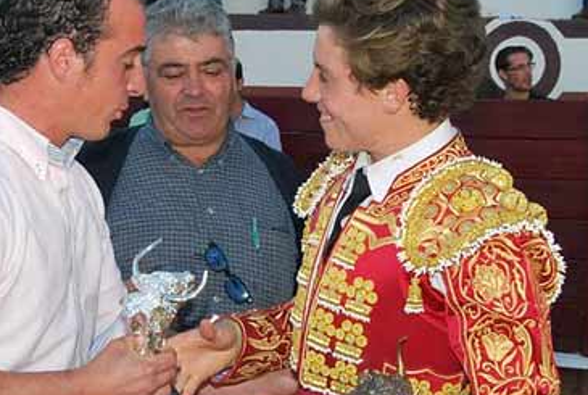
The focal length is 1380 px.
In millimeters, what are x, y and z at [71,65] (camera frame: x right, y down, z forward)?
(-349, -207, 2168)

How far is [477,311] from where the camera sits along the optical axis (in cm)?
199

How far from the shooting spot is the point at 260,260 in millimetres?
3121

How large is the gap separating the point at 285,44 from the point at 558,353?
283 centimetres

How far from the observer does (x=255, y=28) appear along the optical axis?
887 centimetres

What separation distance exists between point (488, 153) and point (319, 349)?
5047 mm

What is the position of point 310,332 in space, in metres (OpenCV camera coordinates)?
(0.03, 0.22, 2.30)

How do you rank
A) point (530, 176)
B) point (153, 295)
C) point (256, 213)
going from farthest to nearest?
point (530, 176)
point (256, 213)
point (153, 295)

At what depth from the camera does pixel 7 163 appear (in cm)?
215

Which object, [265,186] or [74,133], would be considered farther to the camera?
[265,186]

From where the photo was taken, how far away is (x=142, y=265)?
3035mm

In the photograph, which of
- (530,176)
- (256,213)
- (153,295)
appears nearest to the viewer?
(153,295)

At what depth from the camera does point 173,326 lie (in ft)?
9.52

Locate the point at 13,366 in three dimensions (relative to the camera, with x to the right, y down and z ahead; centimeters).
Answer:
(-43, 26, 210)

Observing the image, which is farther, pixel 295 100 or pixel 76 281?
pixel 295 100

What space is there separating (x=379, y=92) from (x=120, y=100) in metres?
0.42

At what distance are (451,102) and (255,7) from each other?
7458 millimetres

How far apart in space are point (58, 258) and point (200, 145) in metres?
1.06

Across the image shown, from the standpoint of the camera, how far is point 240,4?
31.5ft

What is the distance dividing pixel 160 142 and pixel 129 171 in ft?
0.34

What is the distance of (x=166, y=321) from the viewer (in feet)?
6.83

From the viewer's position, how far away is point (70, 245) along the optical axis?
7.37 ft
